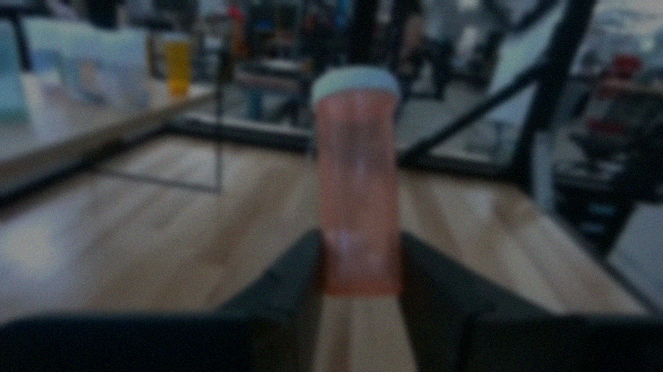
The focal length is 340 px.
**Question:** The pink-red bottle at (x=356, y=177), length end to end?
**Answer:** roughly 0.066 metres

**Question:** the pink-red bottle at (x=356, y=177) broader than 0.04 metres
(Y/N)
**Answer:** N

